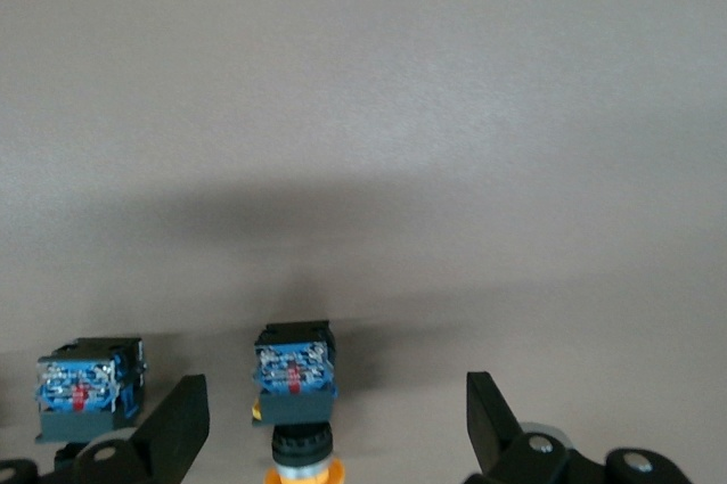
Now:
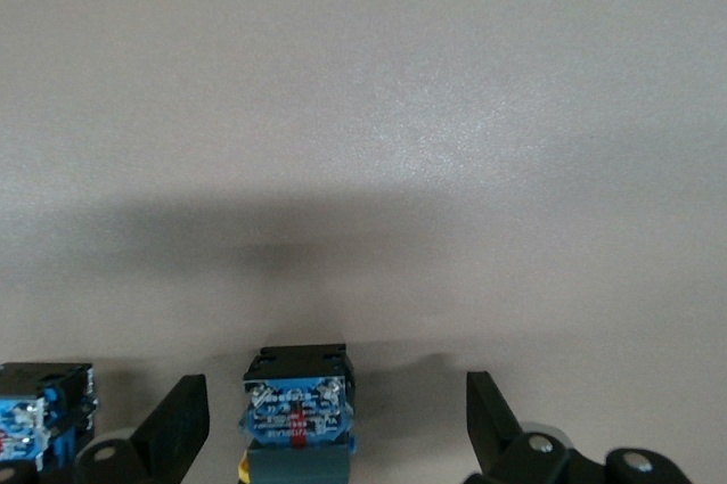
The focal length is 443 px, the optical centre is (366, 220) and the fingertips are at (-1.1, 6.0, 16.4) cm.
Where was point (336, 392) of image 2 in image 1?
[320, 354]
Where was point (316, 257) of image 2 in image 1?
[316, 241]
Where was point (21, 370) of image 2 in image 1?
[91, 343]
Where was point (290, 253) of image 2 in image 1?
[291, 239]
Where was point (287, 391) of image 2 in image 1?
[286, 353]
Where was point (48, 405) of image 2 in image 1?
[116, 366]
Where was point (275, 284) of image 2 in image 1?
[280, 265]
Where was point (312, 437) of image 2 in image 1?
[304, 386]
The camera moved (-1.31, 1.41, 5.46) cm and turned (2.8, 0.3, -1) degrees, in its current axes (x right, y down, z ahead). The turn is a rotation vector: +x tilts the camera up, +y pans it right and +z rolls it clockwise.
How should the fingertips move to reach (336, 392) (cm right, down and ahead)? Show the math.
Same point in image 1: (320, 354)
Lens distortion: small
Corrected for the turn = (320, 354) rotated by (-2.8, -0.3, 1) degrees = (314, 377)
Shift in x = 314 - 336 = -22 px
Pixels from centre = 314 - 366 = -52 px
Depth = (focal length * move right - pixels from centre * move ahead) / shift = (443 * (-1.31) - (-52) * 5.46) / (-22) = (-580.33 - (-283.92)) / (-22) = -296.41 / (-22) = 13.5 cm
Right of the camera = (x - centre x) * depth / focal length = (336 - 366) * 13.5 / 443 = -0.9 cm
Down from the camera = (y - centre y) * depth / focal length = (392 - 220) * 13.5 / 443 = 5.2 cm
From the fingertips = (right, down, depth) - fingertips = (-0.9, 5.2, 13.5) - (-1.1, 6.0, 16.4) = (0.2, -0.8, -2.9) cm
Is that point where the fingertips would close? maybe
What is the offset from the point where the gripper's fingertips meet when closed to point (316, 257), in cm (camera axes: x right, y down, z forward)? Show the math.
Same point in image 1: (316, 241)
Lens distortion: small
Corrected for the turn = (316, 241) rotated by (-2.8, -0.3, 1) degrees = (313, 262)
Shift in y = 262 - 257 = 5 px, too small to triangulate
Depth by eye ~ 16.5 cm
Right of the camera = (x - centre x) * depth / focal length = (316 - 366) * 16.5 / 443 = -1.9 cm
Down from the camera = (y - centre y) * depth / focal length = (257 - 220) * 16.5 / 443 = 1.4 cm
From the fingertips = (right, down, depth) - fingertips = (-1.9, 1.4, 16.5) - (-1.1, 6.0, 16.4) = (-0.8, -4.6, 0.1) cm
Is that point where the fingertips would close? no
